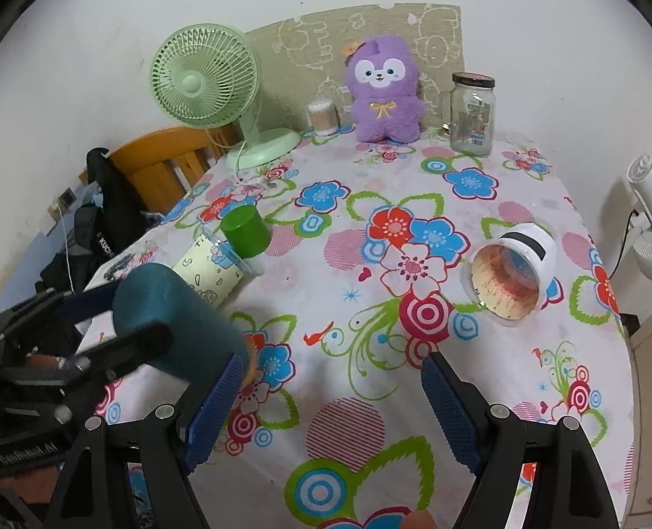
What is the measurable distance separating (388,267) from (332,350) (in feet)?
0.332

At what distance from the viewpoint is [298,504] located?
0.138 meters

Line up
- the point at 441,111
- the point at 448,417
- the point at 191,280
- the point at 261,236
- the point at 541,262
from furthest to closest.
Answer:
1. the point at 441,111
2. the point at 261,236
3. the point at 191,280
4. the point at 541,262
5. the point at 448,417

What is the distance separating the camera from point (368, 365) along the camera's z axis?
0.671 feet

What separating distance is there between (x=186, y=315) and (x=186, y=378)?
42 mm

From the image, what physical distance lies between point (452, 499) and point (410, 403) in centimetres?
8.4

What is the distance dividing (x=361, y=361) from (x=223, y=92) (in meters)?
0.451

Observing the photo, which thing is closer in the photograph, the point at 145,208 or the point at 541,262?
the point at 541,262

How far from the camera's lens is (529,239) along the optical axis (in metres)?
0.175

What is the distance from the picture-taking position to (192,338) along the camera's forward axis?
135mm

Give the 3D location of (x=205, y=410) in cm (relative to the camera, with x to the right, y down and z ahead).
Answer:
(-3.9, 4.6, 7.2)

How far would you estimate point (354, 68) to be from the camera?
41.0cm

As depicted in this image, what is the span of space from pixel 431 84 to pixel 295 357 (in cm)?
54.9

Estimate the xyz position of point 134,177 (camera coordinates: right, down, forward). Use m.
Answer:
(-0.715, -0.339, 0.803)

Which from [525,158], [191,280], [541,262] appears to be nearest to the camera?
[541,262]

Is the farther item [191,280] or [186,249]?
[186,249]

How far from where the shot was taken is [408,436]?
15.9 cm

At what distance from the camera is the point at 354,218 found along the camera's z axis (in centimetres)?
32.9

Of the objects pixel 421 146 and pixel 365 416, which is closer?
pixel 365 416

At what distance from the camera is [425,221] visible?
30.2cm

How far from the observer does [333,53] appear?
442mm

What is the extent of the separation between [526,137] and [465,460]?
0.638 meters

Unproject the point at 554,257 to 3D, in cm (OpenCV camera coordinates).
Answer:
(19.4, -1.0, 17.4)
